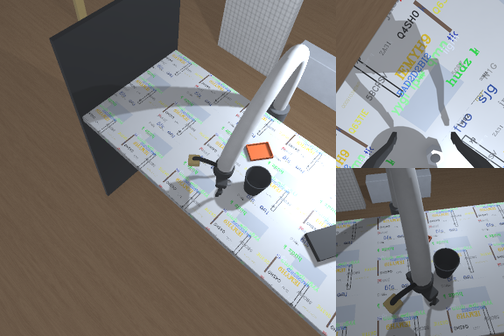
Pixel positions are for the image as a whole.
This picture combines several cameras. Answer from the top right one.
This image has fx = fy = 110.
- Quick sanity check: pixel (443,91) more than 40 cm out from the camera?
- no
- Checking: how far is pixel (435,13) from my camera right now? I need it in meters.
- 0.160 m
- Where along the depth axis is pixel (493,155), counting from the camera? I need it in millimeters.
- 192 mm
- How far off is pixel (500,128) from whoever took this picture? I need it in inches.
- 7.3 in
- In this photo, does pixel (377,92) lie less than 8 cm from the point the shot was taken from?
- no
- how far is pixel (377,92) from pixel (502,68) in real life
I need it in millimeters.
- 205 mm
